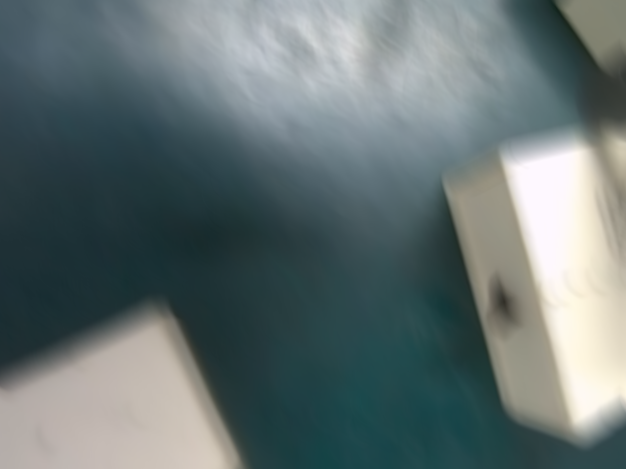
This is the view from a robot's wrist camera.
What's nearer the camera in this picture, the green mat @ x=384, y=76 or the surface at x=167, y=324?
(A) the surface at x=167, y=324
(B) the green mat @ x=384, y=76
(A) the surface at x=167, y=324
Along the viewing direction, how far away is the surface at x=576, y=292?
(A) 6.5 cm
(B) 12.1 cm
(B) 12.1 cm
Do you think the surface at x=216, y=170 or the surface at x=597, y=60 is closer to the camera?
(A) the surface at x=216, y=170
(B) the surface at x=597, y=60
(A) the surface at x=216, y=170
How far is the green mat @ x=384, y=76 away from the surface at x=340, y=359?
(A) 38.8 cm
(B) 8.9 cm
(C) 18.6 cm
(B) 8.9 cm
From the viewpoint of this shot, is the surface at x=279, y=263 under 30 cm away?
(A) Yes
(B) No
(A) Yes
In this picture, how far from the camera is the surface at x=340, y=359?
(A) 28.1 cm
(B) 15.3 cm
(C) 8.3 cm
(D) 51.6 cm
(B) 15.3 cm
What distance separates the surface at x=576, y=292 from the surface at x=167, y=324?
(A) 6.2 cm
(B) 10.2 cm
(B) 10.2 cm
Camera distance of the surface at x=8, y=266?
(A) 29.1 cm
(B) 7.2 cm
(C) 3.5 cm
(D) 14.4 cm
(D) 14.4 cm
